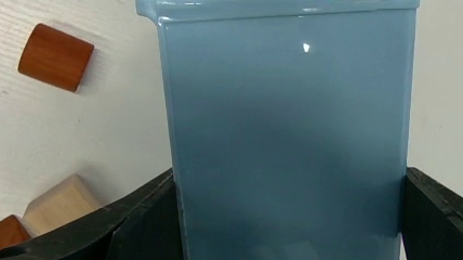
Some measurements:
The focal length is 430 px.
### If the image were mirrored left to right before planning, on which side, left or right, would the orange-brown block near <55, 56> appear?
right

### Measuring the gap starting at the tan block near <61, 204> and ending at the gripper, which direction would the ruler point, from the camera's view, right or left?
right

